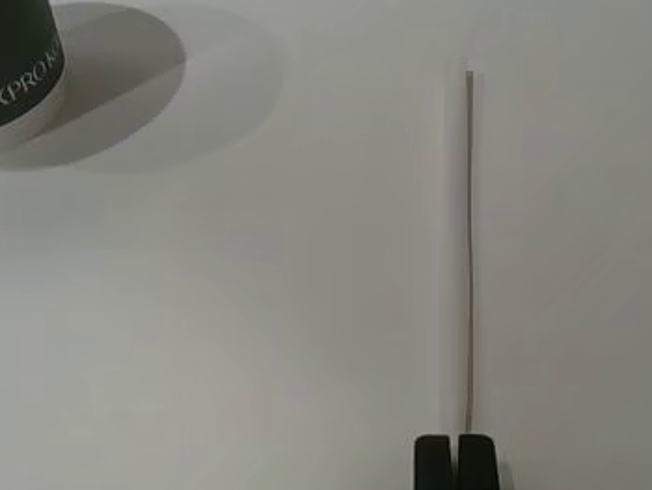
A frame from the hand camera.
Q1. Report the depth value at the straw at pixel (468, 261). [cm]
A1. 21.5

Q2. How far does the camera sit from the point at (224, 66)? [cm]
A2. 28.3

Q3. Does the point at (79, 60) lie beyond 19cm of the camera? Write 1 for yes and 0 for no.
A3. 1

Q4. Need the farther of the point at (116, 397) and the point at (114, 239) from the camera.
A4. point at (114, 239)

